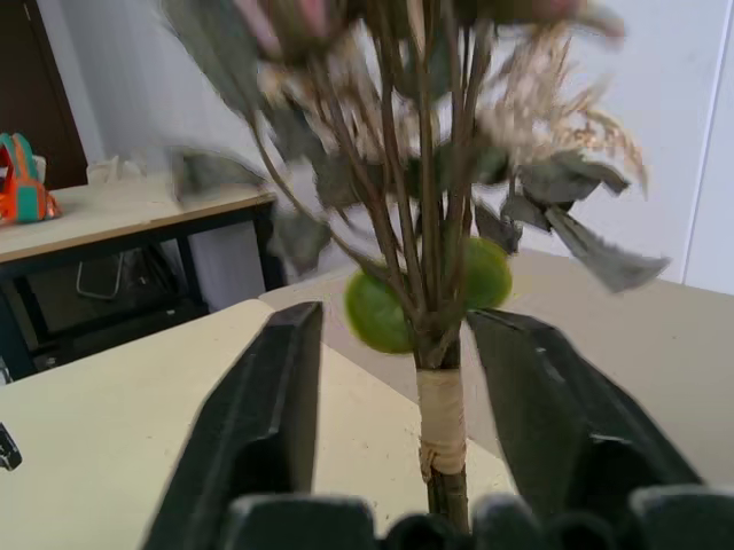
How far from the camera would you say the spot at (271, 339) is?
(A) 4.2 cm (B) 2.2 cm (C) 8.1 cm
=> (C) 8.1 cm
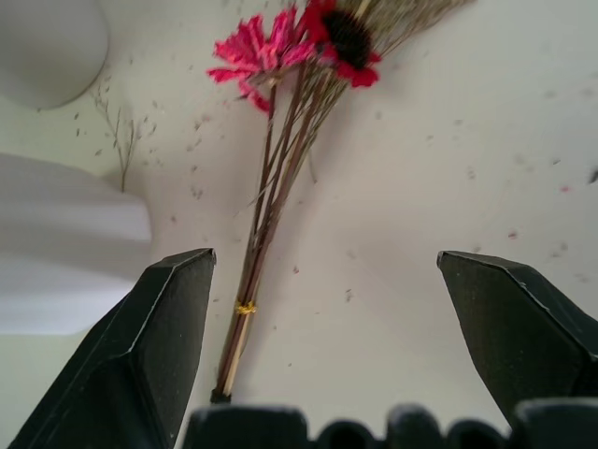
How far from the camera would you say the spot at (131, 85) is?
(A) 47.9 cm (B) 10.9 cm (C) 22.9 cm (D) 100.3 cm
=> (C) 22.9 cm
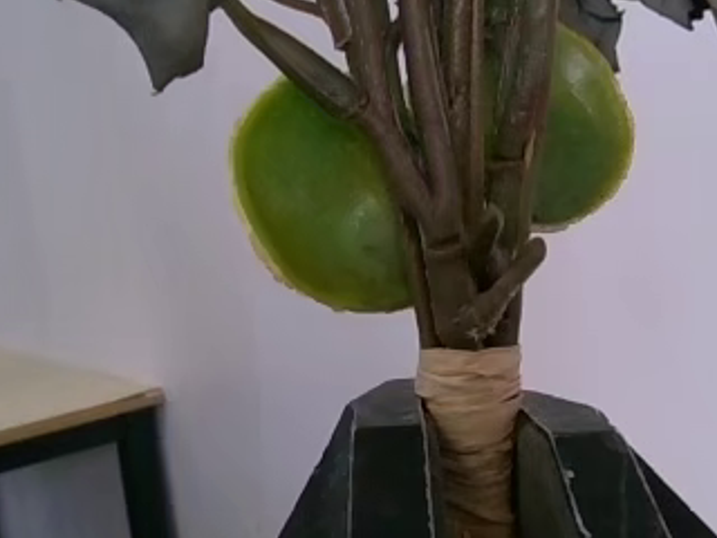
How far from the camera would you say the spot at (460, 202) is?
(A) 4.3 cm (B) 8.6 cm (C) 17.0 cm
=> (B) 8.6 cm
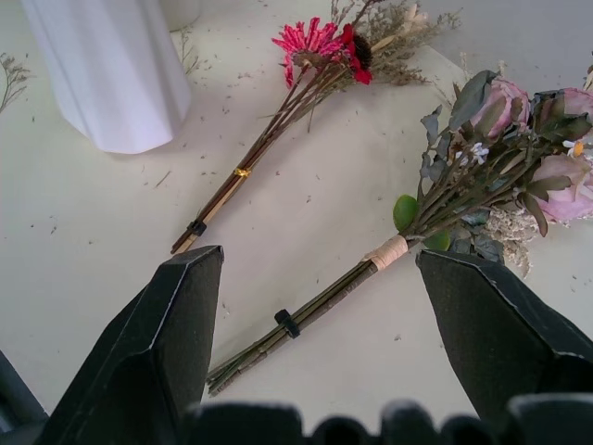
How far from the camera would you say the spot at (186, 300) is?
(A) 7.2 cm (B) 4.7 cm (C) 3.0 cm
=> (A) 7.2 cm
